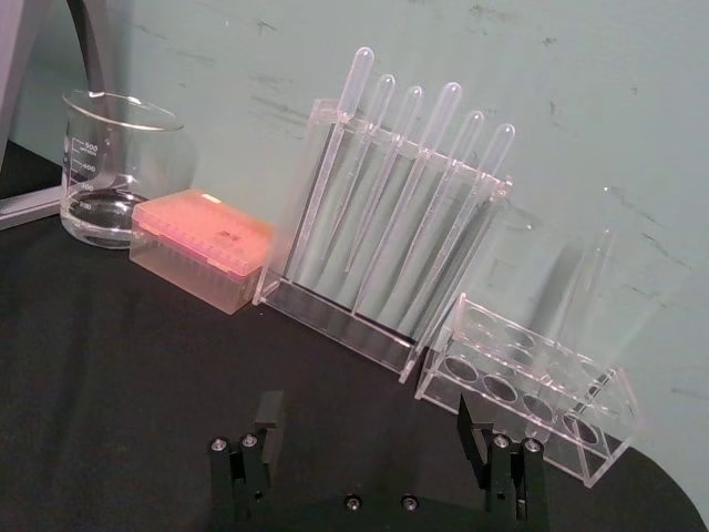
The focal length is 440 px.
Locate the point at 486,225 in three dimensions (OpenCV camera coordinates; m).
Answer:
(0.110, -0.033, 0.356)

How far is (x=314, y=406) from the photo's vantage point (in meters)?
0.315

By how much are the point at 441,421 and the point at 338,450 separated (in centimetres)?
10.0

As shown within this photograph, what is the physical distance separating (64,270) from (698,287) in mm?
509

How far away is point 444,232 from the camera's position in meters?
0.390

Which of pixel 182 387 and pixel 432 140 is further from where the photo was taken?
pixel 432 140

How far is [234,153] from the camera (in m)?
0.429

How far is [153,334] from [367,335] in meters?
0.185

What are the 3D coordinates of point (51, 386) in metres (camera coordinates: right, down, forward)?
(-0.178, 0.071, 0.256)

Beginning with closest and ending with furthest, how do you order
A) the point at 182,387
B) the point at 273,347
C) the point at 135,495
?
the point at 135,495, the point at 182,387, the point at 273,347

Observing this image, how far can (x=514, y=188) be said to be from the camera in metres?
0.363

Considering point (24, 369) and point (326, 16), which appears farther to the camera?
point (326, 16)

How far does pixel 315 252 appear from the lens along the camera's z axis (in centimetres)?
43.4

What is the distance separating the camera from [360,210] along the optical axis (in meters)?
0.405

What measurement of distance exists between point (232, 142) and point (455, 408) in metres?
0.320

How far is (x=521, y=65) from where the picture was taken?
33.0 cm

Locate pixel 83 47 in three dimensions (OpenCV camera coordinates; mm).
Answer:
(-233, -191, 376)

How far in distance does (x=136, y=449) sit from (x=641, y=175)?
15.49 inches

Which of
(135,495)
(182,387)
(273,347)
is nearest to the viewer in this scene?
(135,495)

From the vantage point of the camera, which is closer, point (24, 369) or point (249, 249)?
point (24, 369)

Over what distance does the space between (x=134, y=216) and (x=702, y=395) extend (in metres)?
0.515

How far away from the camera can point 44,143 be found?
1.610ft

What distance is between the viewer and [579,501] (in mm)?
324
